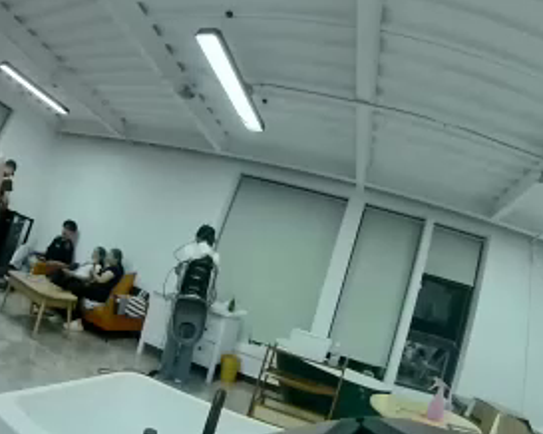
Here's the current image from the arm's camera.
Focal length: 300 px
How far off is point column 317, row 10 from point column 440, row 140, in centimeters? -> Straight line: 153.2 cm.
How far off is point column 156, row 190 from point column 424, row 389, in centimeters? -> Straight line: 445.0 cm.
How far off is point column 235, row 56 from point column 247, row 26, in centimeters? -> Straight line: 38.9 cm.
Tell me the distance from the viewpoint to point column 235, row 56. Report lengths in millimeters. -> It's about 2555 mm away.
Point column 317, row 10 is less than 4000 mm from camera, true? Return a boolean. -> true
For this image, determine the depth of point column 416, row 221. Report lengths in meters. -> Around 3.455 m.
